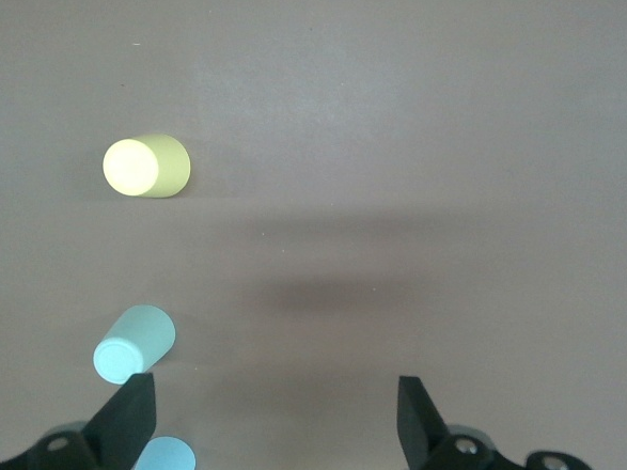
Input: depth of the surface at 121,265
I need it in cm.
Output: 51.7 cm
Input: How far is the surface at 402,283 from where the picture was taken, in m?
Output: 0.520 m
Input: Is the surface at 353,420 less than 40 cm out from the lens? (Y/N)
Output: N
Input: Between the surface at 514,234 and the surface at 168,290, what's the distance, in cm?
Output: 43.7 cm
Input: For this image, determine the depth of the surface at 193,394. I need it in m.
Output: 0.549 m
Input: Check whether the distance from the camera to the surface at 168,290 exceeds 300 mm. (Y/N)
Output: Y
